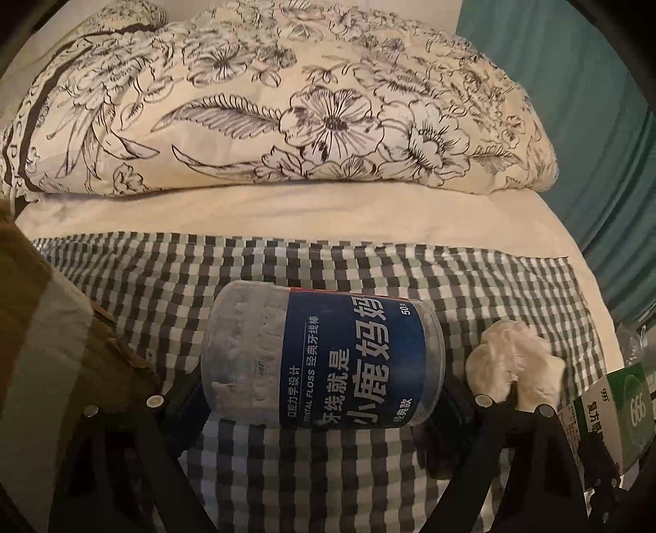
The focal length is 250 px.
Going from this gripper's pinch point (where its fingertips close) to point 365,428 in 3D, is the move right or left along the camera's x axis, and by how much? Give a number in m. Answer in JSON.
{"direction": "right", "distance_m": 0.018}

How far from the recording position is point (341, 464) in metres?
0.123

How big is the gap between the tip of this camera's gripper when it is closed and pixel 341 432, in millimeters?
60

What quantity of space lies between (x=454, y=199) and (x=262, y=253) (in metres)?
0.252

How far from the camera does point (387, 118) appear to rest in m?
0.218

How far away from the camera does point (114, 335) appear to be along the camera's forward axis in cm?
9.2

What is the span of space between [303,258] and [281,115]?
0.144m

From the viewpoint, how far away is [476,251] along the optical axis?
0.210 metres

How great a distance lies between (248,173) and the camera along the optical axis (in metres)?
0.238

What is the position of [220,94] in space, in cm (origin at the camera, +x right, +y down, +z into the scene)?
(-9.6, -18.5, 18.5)

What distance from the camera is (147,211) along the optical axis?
0.234 metres

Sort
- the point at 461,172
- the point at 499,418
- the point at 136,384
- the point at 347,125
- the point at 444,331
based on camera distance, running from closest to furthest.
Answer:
the point at 499,418
the point at 136,384
the point at 444,331
the point at 347,125
the point at 461,172

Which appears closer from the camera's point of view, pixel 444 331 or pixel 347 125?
pixel 444 331

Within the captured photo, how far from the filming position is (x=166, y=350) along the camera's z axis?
0.152 m

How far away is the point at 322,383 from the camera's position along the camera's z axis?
0.251ft

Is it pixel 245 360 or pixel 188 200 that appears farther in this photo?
pixel 188 200

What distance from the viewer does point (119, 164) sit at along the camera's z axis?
19.4 centimetres

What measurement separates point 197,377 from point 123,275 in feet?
0.540

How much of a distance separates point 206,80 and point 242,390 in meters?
0.275

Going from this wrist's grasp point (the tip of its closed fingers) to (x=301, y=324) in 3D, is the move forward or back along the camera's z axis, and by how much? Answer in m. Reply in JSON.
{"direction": "back", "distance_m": 0.048}

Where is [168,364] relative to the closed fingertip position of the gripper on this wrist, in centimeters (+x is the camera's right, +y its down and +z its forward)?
(-10.3, 2.2, 1.6)

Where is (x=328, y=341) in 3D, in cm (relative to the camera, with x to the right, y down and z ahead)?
(0.3, 1.9, 8.1)

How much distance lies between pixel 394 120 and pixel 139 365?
11.97 inches

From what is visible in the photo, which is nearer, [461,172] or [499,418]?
[499,418]

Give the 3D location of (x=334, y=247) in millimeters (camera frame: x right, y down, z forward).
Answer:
(14, -29, 213)

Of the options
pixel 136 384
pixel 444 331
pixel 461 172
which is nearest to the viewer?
pixel 136 384

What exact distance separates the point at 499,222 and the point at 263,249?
298 millimetres
